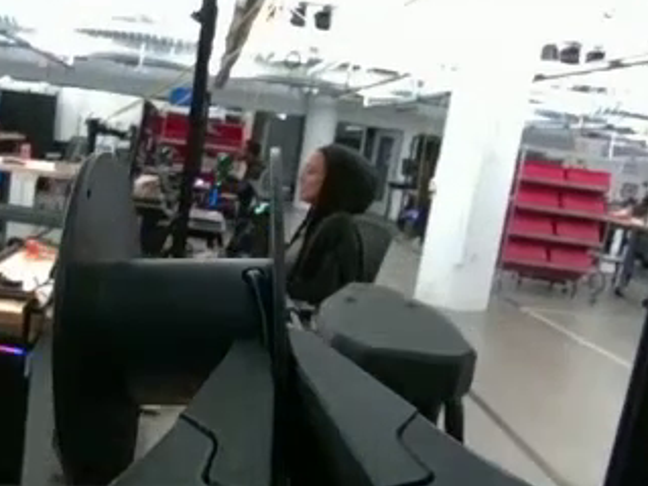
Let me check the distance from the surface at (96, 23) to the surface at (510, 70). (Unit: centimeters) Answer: Around 332cm
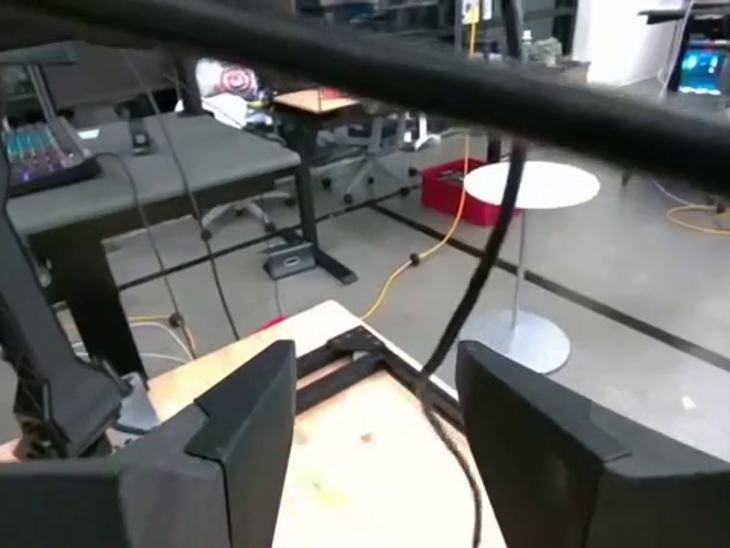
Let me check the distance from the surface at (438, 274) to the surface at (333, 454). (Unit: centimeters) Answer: Around 187cm
